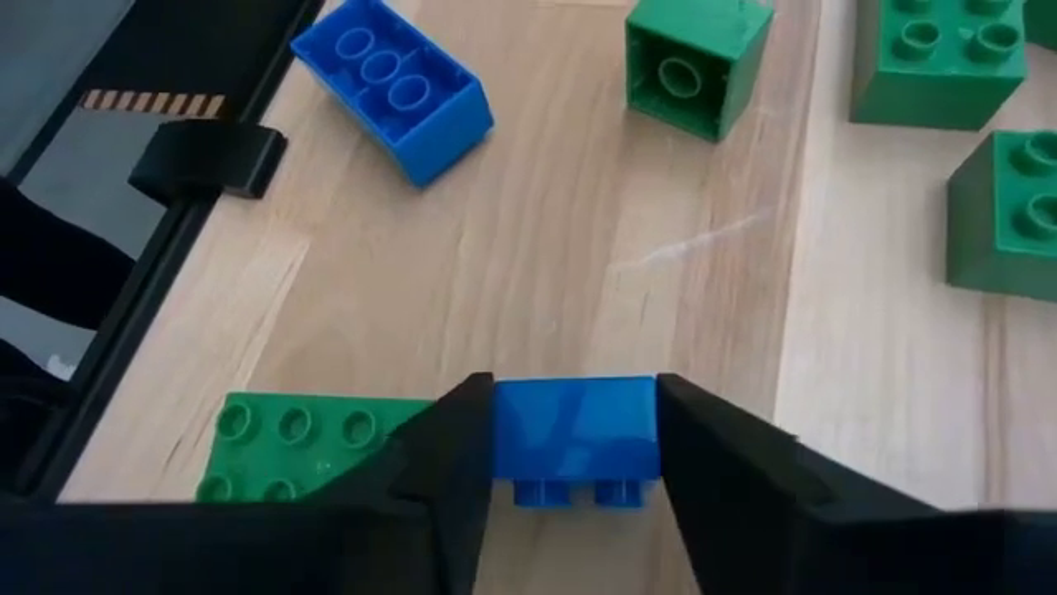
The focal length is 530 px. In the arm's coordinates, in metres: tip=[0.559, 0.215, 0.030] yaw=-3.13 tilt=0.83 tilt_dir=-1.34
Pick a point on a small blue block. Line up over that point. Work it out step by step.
Small blue block: at (575, 433)
Where the gripper would land: (584, 389)
Offset right in the image ≈ -0.001 m
Offset up in the image ≈ -0.010 m
Image right, in the arm's axes = (cos(yaw), sin(yaw)) = (cos(-3.13), sin(-3.13)) = (-1.000, -0.012)
Image up, in the arm's axes = (-sin(yaw), cos(yaw)) = (0.012, -1.000)
Move = offset right · image right + offset up · image up = -0.001 · (-1.000, -0.012) + (-0.010) · (0.012, -1.000) = (0.001, 0.010) m
Goal = tip + move = (0.559, 0.215) + (0.001, 0.010) = (0.560, 0.225) m
Distance to move = √(0.001² + 0.010²) = 0.010 m
Already lined up (within 0.02 m)? 0.010 < 0.02, so yes
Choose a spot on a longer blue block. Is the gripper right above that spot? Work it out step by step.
Longer blue block: at (393, 86)
Where the gripper would land: (584, 389)
Offset right in the image ≈ -0.051 m
Offset up in the image ≈ 0.091 m
Image right, in the arm's axes = (cos(yaw), sin(yaw)) = (cos(-3.13), sin(-3.13)) = (-1.000, -0.012)
Image up, in the arm's axes = (-sin(yaw), cos(yaw)) = (0.012, -1.000)
Move = offset right · image right + offset up · image up = -0.051 · (-1.000, -0.012) + 0.091 · (0.012, -1.000) = (0.052, -0.090) m
Goal = tip + move = (0.559, 0.215) + (0.052, -0.090) = (0.611, 0.125) m
Distance to move = √(0.052² + (-0.090)²) = 0.104 m
Lined up (within 0.02 m)? 0.104 ≥ 0.02, so no
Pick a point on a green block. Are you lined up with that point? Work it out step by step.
Green block: at (306, 445)
Where the gripper would land: (584, 389)
Offset right in the image ≈ -0.064 m
Offset up in the image ≈ -0.008 m
Image right, in the arm's axes = (cos(yaw), sin(yaw)) = (cos(-3.13), sin(-3.13)) = (-1.000, -0.012)
Image up, in the arm's axes = (-sin(yaw), cos(yaw)) = (0.012, -1.000)
Move = offset right · image right + offset up · image up = -0.064 · (-1.000, -0.012) + (-0.008) · (0.012, -1.000) = (0.064, 0.009) m
Goal = tip + move = (0.559, 0.215) + (0.064, 0.009) = (0.623, 0.224) m
Distance to move = √(0.064² + 0.009²) = 0.065 m
Lined up (within 0.02 m)? 0.065 ≥ 0.02, so no
